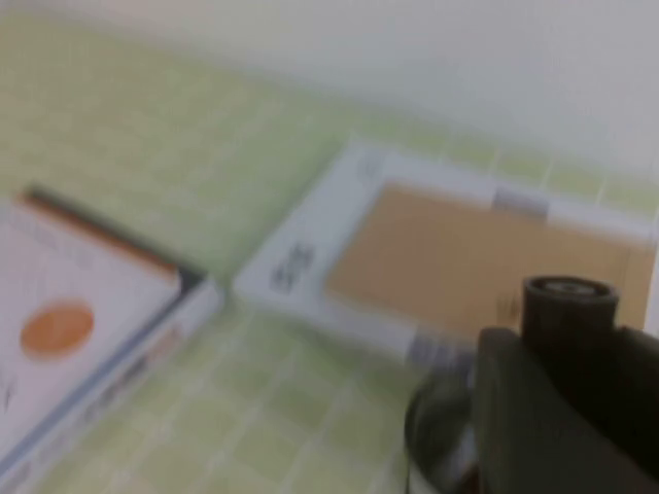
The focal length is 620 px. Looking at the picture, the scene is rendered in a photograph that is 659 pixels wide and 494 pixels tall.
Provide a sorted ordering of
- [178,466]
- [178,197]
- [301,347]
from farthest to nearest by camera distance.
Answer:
[178,197]
[301,347]
[178,466]

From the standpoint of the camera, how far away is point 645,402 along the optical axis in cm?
9.5

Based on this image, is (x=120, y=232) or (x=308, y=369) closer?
(x=308, y=369)

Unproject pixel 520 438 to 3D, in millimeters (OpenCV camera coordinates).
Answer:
(23, 21, 72)

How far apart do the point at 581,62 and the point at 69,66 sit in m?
0.592

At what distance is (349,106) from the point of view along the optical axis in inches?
26.58

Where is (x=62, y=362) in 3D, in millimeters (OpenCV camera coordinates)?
(-180, 76, 436)

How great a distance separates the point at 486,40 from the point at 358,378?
1.051ft

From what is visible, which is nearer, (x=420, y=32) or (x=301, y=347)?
(x=301, y=347)

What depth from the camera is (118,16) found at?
827 millimetres

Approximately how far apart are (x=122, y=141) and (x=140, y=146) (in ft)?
0.083

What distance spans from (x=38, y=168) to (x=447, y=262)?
0.429 m

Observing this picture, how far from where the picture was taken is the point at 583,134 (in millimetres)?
558

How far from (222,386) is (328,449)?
9.1cm

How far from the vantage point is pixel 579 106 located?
0.542 m

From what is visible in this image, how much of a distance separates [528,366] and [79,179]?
0.601m

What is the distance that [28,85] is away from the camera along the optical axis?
0.754m

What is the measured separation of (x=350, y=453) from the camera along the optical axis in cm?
40.5

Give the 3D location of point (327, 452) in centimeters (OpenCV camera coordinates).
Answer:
(0.4, 12.9, 40.7)

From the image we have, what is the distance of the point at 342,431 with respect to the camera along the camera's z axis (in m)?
0.415

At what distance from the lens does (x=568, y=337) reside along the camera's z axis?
111 millimetres

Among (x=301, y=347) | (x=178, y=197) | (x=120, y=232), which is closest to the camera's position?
(x=301, y=347)

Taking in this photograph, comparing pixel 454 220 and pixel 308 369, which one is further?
pixel 454 220
